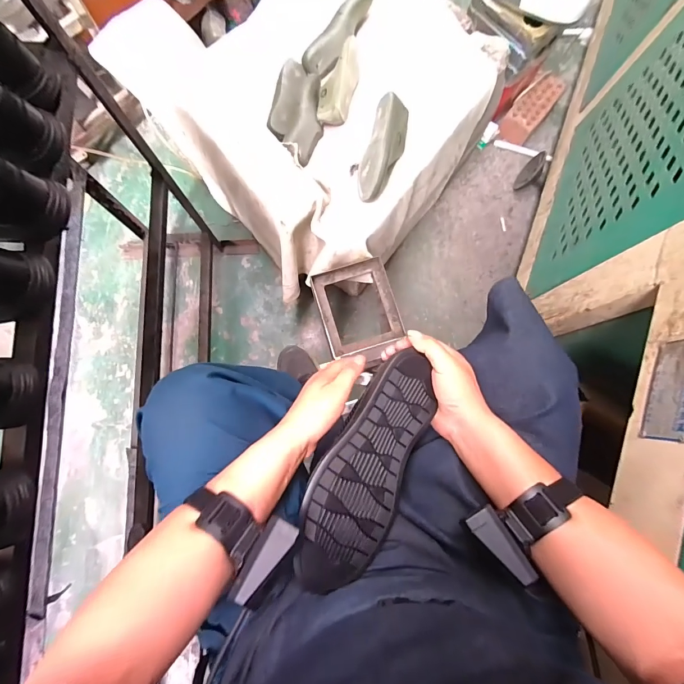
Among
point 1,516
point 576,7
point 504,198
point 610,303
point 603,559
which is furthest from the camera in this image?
point 504,198

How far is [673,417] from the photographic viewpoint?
41.6 centimetres

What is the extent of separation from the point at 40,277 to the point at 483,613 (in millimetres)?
596

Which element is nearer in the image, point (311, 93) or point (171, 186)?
point (171, 186)

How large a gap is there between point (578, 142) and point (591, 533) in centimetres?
108.9

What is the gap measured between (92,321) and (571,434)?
4.352 ft

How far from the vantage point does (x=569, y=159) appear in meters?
1.010

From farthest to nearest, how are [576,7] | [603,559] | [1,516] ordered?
[576,7] > [1,516] > [603,559]

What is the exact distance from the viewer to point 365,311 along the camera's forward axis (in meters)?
1.170

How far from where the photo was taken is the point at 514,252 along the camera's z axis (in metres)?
1.201

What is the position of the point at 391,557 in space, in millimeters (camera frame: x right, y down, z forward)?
(52, 229, 376)

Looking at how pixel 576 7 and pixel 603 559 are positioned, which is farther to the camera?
pixel 576 7

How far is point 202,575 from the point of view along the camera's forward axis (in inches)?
11.22

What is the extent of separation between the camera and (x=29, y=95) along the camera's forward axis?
0.481 meters

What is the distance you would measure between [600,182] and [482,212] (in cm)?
47.2

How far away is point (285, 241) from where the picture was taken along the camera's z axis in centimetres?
87.7

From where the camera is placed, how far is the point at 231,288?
3.897 feet

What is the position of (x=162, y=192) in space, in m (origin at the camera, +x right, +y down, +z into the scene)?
(-0.413, -0.344, 0.818)

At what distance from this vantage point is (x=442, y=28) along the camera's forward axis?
98.2cm

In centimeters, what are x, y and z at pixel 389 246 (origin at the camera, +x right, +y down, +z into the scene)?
(13.7, -27.7, 102.6)

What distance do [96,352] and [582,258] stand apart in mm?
1369

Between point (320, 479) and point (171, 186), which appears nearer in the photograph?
point (320, 479)

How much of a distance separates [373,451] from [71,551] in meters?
1.147
